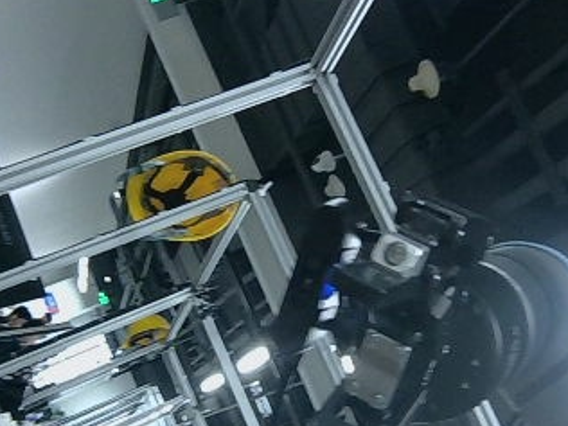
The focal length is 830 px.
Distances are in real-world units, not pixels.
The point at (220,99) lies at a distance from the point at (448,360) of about forty inches.
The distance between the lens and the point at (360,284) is thirteen inches.
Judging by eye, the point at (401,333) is fourteen inches from the camera.
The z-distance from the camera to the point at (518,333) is seventeen inches.
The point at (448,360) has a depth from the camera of fifteen inches.
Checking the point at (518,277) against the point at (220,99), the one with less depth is the point at (518,277).
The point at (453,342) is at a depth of fifteen inches.
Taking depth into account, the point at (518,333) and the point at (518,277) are two inches apart.
